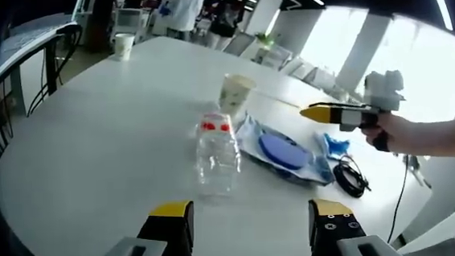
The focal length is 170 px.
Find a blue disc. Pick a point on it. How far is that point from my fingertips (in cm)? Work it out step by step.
Where the fingertips would meet: at (242, 196), depth ~ 12.4 cm
Blue disc: at (279, 149), depth ~ 32.9 cm
Forward = object depth - fingertip depth = 32.9 - 12.4 = 20.5 cm
Right of the fingertips ~ 6.7 cm
Down from the fingertips ~ -1.3 cm
Straight-line distance = sqrt(forward**2 + right**2 + down**2) = sqrt(20.5**2 + 6.7**2 + (-1.3)**2) = 21.6 cm
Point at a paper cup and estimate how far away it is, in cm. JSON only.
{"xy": [123, 39], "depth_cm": 36.3}
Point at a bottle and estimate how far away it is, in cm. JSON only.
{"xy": [218, 154], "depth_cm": 20.4}
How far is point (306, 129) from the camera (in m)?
0.499
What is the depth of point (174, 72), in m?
0.467
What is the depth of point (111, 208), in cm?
12.5
